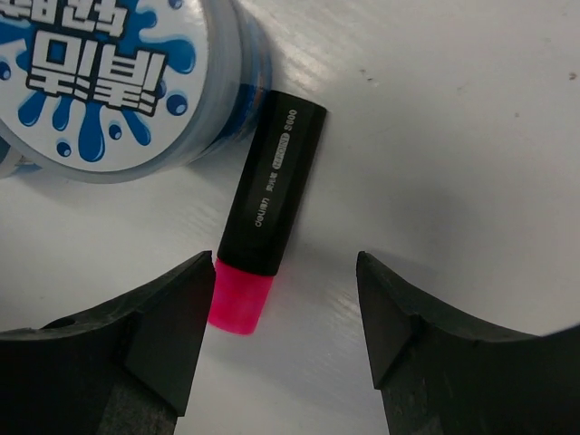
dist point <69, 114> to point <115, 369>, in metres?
0.059 metres
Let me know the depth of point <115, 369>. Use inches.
2.8 inches
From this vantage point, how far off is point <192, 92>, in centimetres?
7.9 centimetres
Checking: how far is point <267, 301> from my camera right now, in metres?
0.170 metres
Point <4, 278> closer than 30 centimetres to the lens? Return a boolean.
true
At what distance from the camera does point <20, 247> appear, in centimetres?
17.4 centimetres
